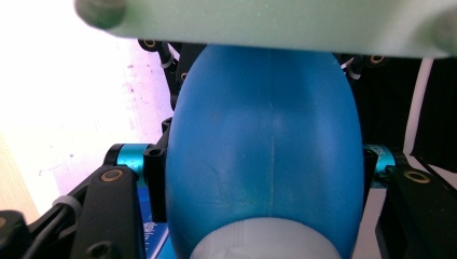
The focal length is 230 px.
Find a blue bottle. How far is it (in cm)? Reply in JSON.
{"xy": [265, 159], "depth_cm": 6.1}
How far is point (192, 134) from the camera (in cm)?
6.6
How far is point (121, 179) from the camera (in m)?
0.07
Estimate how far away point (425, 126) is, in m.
0.39
